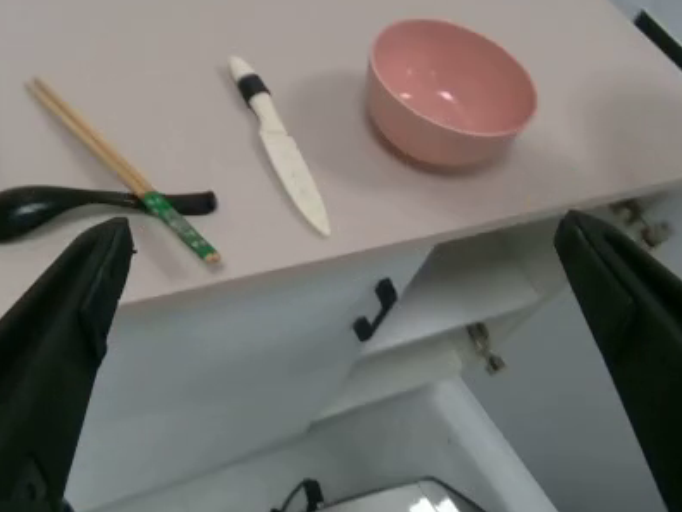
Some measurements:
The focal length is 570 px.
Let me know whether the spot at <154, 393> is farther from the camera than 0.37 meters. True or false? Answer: true
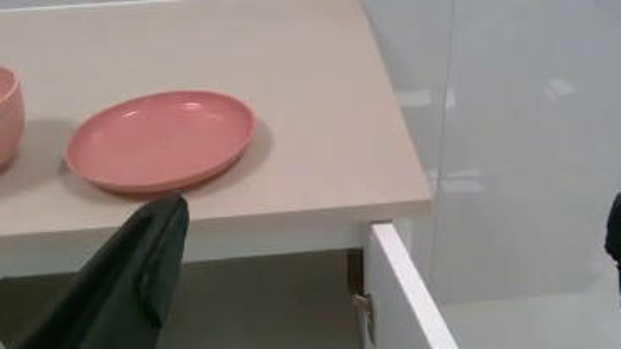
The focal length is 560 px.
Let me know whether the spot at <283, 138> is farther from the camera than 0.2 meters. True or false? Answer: true
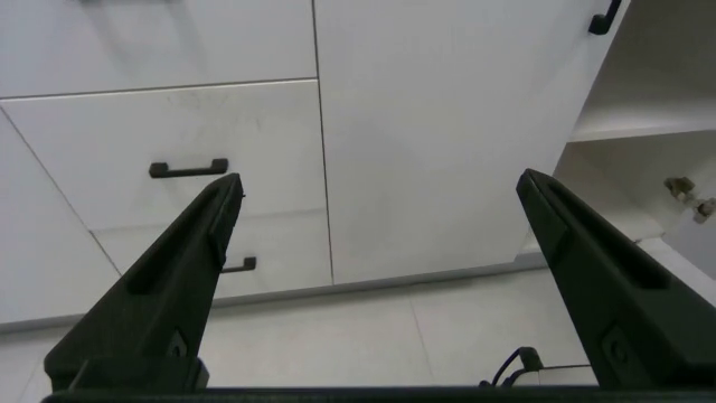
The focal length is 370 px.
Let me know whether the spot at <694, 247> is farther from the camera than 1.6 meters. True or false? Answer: false
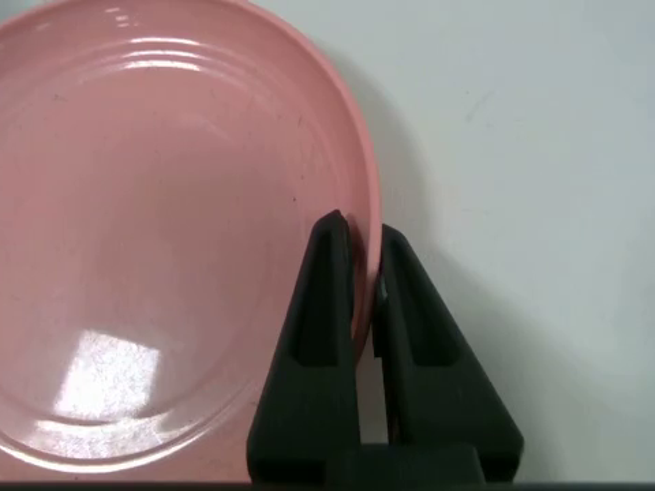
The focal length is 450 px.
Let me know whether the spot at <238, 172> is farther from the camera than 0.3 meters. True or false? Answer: false
